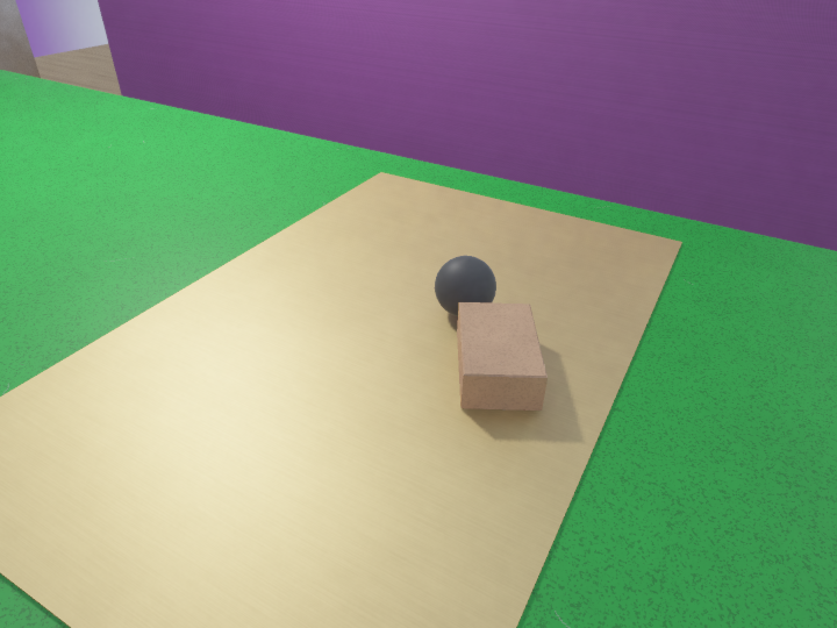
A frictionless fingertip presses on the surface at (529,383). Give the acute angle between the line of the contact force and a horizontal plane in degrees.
1
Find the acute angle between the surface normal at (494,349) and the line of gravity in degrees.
0
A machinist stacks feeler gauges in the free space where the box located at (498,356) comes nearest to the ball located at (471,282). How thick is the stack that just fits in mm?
4
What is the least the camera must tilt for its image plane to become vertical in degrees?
34
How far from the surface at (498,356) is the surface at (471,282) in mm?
63
